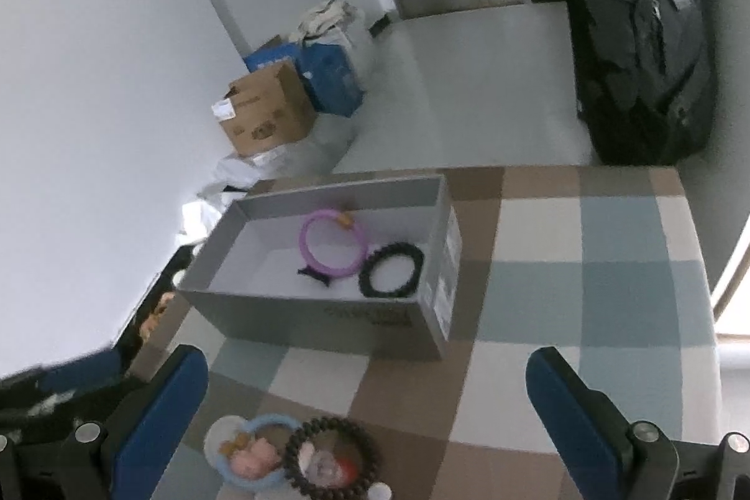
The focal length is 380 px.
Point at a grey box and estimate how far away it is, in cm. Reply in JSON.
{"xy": [242, 281], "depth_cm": 31.5}
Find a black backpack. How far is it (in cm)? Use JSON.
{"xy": [646, 84], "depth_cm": 31.2}
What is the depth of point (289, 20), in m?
1.506
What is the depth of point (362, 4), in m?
2.023
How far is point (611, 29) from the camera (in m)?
0.302
